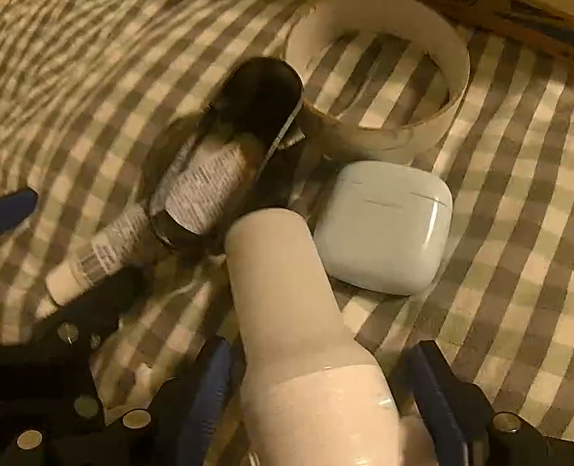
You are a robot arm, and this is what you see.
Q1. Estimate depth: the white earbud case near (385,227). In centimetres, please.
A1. 13.2 centimetres

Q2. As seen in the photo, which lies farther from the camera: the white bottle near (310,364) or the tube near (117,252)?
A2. the tube

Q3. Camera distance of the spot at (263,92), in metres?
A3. 0.134 metres

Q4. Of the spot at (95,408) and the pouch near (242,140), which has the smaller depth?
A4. the spot at (95,408)

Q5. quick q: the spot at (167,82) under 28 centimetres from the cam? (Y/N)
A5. Y

